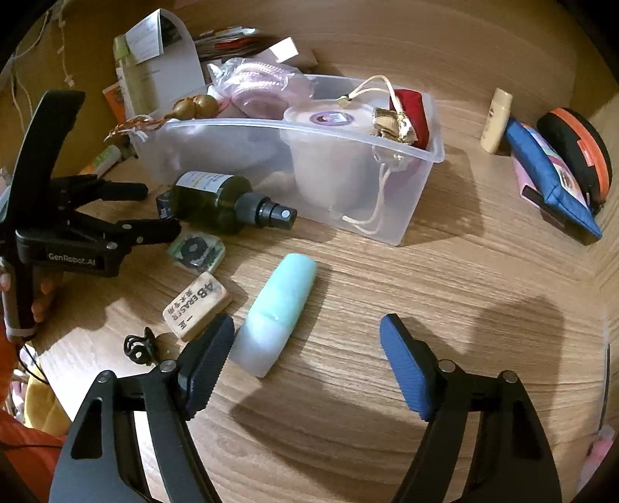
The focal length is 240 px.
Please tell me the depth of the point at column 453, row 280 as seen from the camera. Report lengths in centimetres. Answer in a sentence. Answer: The camera is 14 cm from the point at column 453, row 280.
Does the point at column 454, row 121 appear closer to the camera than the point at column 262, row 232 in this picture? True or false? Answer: False.
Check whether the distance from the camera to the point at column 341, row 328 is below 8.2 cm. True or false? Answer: False.
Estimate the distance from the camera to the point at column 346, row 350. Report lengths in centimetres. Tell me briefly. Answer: Roughly 12 cm.
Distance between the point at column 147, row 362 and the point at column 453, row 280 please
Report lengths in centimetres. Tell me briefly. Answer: Roughly 20 cm in a straight line.
